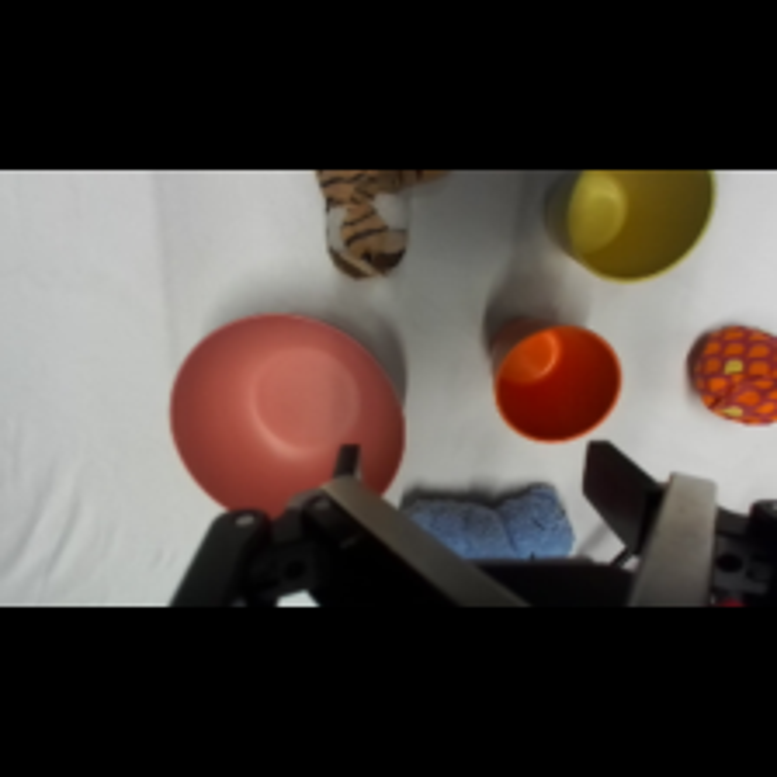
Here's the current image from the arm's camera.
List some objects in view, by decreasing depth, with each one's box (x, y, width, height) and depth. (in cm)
- pink bowl: [170, 316, 236, 201], 35.6 cm
- blue cloth: [406, 486, 170, 76], 33.9 cm
- orange cup: [493, 319, 128, 125], 32.5 cm
- yellow cup: [548, 170, 167, 111], 29.5 cm
- orange patterned ball: [694, 326, 83, 101], 29.0 cm
- tiger plush toy: [316, 170, 128, 108], 25.9 cm

